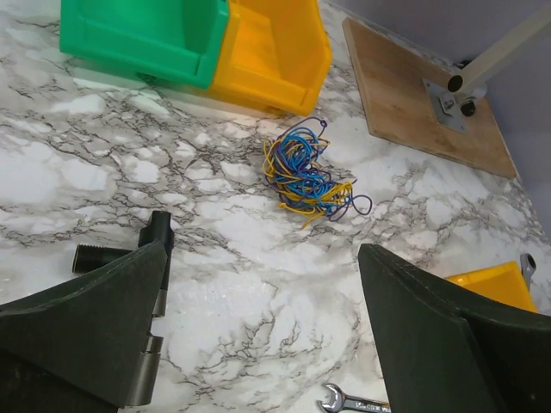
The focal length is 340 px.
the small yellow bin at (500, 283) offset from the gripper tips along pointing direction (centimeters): 10.8
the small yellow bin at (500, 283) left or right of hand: right
